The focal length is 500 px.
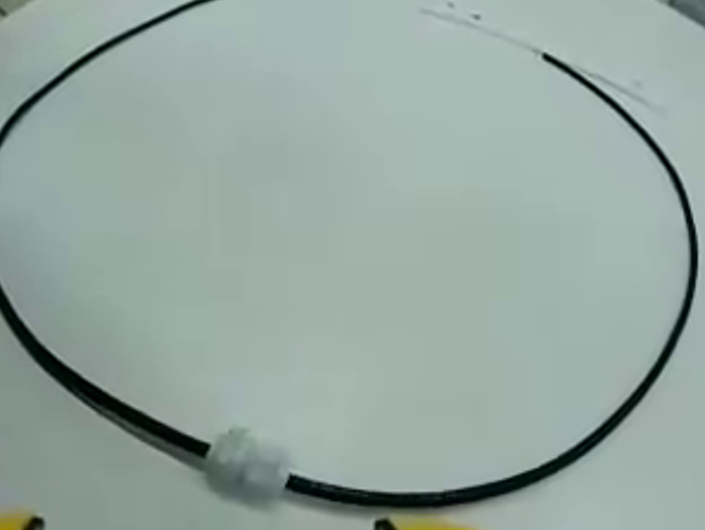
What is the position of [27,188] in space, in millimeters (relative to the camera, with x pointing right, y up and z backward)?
(-206, 54, -273)

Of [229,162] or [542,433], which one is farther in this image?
[229,162]

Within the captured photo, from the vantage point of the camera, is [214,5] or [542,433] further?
[214,5]

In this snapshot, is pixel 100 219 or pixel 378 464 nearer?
pixel 378 464

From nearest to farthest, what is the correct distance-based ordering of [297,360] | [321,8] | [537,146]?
1. [297,360]
2. [537,146]
3. [321,8]

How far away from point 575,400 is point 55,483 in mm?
247

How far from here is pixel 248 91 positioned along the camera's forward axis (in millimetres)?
357

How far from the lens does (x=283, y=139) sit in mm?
323

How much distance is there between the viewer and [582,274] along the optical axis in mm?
283

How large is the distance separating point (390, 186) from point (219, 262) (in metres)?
0.12

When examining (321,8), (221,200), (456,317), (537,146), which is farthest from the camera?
(321,8)

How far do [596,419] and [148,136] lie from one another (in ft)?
1.05

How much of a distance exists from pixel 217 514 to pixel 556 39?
0.57m

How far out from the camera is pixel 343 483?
192 millimetres

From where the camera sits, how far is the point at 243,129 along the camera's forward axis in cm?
32.6

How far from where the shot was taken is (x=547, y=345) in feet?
0.81

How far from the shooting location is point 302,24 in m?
0.44

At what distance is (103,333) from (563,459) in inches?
9.02

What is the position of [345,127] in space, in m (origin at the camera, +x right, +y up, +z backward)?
(-0.002, 0.094, -0.338)

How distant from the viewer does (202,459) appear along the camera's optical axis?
189mm

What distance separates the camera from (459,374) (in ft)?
0.76

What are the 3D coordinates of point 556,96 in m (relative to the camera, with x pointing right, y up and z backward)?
(0.194, 0.151, -0.414)

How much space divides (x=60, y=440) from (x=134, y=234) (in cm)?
12.3
